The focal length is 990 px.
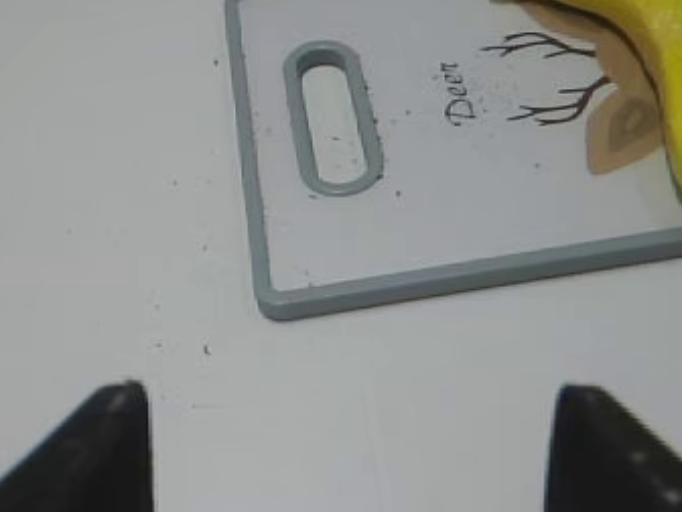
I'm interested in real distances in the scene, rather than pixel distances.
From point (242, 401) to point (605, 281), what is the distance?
156 millimetres

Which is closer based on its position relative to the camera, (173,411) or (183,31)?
(173,411)

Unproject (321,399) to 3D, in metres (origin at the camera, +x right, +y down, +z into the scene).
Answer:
(-0.008, 0.055, 0.390)

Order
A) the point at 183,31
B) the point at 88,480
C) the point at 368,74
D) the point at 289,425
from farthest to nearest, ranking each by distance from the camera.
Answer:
the point at 183,31, the point at 368,74, the point at 289,425, the point at 88,480

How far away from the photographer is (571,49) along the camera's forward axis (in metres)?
0.49

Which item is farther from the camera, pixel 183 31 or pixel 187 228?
pixel 183 31

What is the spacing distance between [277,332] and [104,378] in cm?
7.1

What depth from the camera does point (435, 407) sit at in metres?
0.39

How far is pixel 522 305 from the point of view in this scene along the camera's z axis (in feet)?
1.34

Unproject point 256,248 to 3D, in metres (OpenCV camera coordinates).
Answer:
(-0.037, -0.003, 0.433)

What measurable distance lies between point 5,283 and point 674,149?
29.4 centimetres

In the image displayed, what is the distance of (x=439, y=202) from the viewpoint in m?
0.44

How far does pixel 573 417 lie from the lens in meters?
0.11

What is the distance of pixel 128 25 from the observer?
54.1 cm

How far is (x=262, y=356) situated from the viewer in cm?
40.4

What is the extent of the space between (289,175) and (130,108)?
0.10 meters

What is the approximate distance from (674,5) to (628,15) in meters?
0.02

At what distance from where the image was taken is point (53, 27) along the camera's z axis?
1.786ft

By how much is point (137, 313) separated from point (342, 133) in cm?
13.2

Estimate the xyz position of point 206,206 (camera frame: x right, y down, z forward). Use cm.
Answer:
(-6.2, -2.3, 45.5)

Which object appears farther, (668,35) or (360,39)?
(360,39)

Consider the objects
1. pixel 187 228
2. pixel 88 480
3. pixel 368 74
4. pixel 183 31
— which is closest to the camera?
pixel 88 480

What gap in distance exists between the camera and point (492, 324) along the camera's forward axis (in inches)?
15.96
